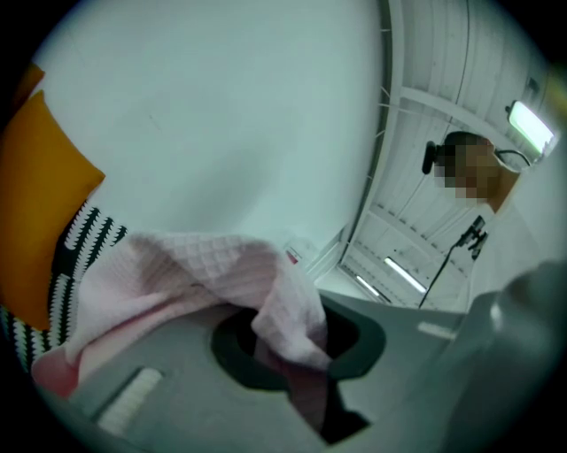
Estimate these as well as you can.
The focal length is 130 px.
The point at (x=401, y=271) or the point at (x=392, y=209): which one is farther away from the camera?
Answer:
point at (x=401, y=271)
The point at (x=389, y=260) to the point at (x=401, y=271), how far, in m? Leave out the unit.
Answer:
0.39
How much distance separates the camera from the point at (x=260, y=147), in m? Leave out the unit.
Answer:
0.60
